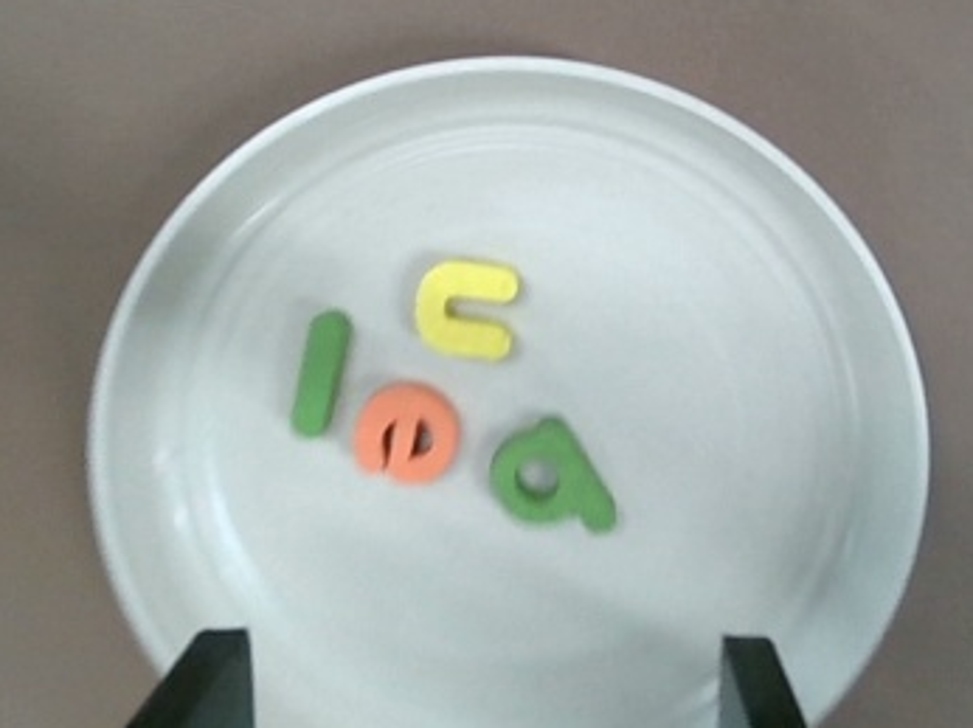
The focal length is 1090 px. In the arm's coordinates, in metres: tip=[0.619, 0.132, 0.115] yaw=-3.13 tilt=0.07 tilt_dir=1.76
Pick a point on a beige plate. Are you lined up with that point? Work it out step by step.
Beige plate: at (785, 288)
Going straight down, the gripper lands at: (511, 445)
Error right in the image: about 0.066 m
Error up in the image: about 0.040 m
Image right, in the arm's axes = (cos(yaw), sin(yaw)) = (cos(-3.13), sin(-3.13)) = (-1.000, -0.012)
Image up, in the arm's axes = (-sin(yaw), cos(yaw)) = (0.012, -1.000)
Move = error right * image right + error up * image up = 0.066 * (-1.000, -0.012) + 0.040 * (0.012, -1.000) = (-0.066, -0.041) m
Target = tip + move = (0.619, 0.132) + (-0.066, -0.041) = (0.553, 0.091) m
Length of the move = sqrt((-0.066)^2 + (-0.041)^2) = 0.078 m
Lined up (within 0.02 m)? 0.078 >= 0.02, so no
